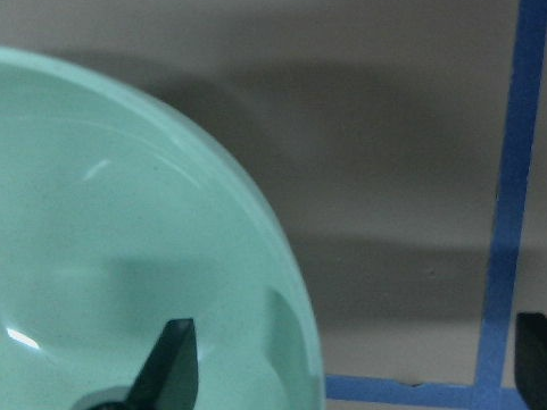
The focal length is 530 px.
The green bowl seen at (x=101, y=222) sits 8.7 centimetres from the gripper's fingertips.
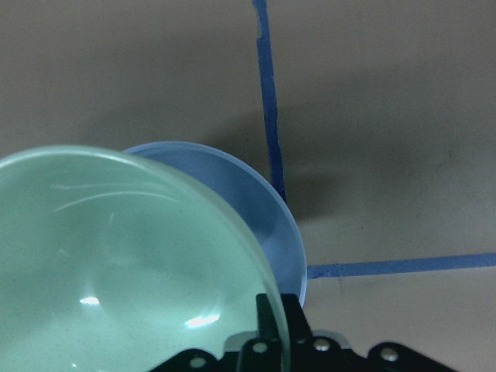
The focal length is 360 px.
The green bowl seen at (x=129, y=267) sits 7.4 centimetres from the gripper's fingertips.
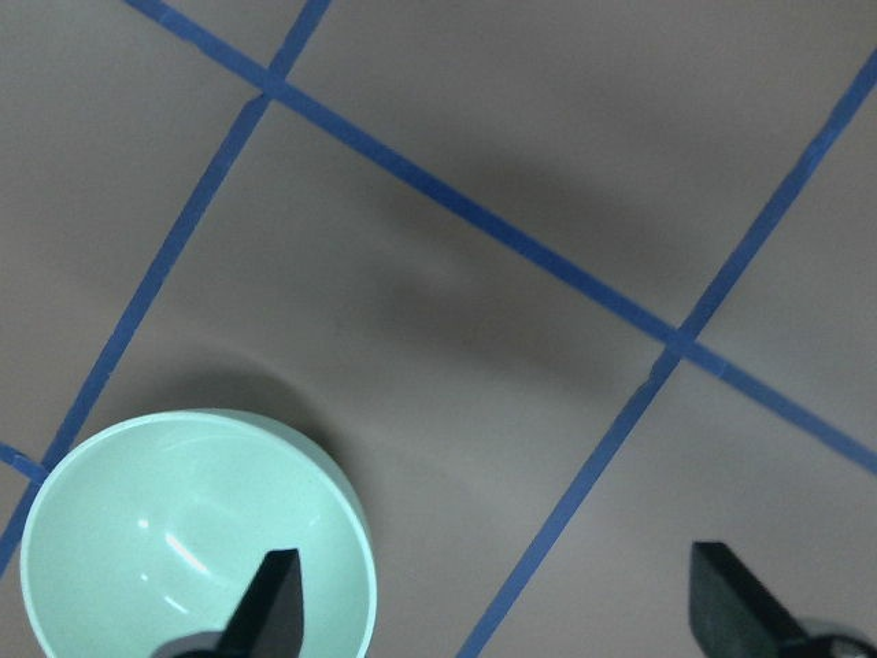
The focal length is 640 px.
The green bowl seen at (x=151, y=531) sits 22.1 centimetres from the gripper's fingertips.
